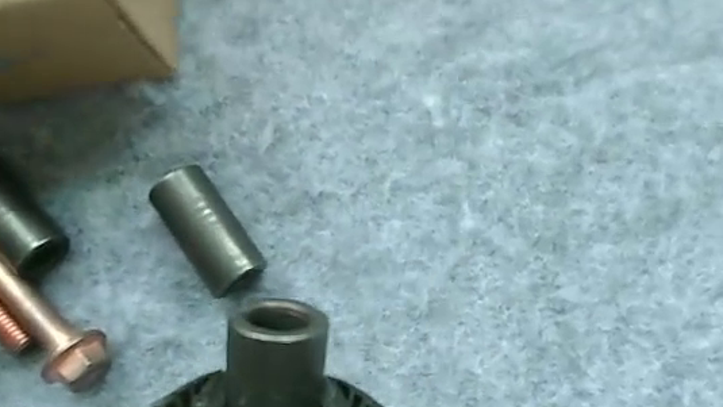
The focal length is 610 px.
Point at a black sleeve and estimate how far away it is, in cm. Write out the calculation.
Location: (273, 383)
Opposite edges: (227, 399), (322, 403)
Span in pixels = √((322 − 227)² + (403 − 399)²) = 95 px
Physical span ≈ 1.7 cm
Depth = focal length × physical span ÷ span in pixels = 610 × 1.7 ÷ 95 = 10.9 cm
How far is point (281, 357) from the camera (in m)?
0.10
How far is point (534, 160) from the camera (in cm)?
16.6
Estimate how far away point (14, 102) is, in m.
0.18
